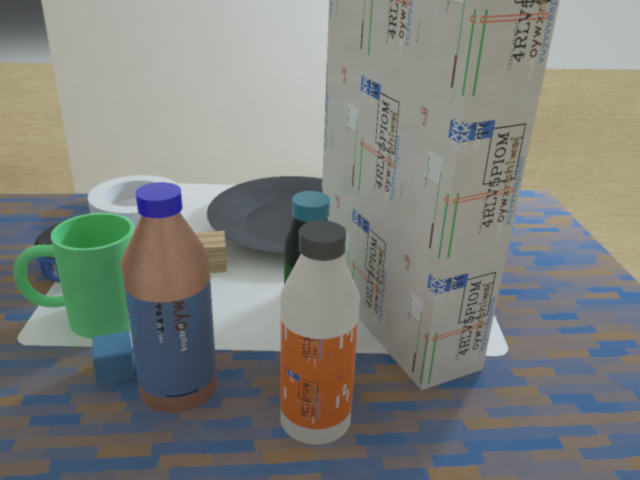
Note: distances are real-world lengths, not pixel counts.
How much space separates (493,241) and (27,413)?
372 millimetres

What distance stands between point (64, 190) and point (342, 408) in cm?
264.4

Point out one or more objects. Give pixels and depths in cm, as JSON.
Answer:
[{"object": "mug", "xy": [85, 272], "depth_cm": 50.7}, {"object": "bottle", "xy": [169, 304], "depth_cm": 42.0}]

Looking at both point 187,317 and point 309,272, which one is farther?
point 187,317

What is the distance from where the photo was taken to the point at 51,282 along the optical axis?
2.025 ft

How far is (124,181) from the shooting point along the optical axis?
778mm

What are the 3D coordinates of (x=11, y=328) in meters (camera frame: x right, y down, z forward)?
(-0.277, 0.079, 0.551)

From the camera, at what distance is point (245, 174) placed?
6.958ft

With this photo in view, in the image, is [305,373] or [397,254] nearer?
[305,373]

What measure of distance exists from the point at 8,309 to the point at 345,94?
1.214 ft

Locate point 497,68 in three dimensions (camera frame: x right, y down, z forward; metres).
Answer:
(0.110, -0.106, 0.381)

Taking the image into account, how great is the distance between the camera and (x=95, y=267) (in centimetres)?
50.7

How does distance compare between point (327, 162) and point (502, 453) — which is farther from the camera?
point (327, 162)

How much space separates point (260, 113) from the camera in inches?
79.56

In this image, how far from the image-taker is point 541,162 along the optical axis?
327.9cm

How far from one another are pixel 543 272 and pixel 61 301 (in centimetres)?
48.7

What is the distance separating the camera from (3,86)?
4.203 metres

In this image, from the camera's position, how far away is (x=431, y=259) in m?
0.447
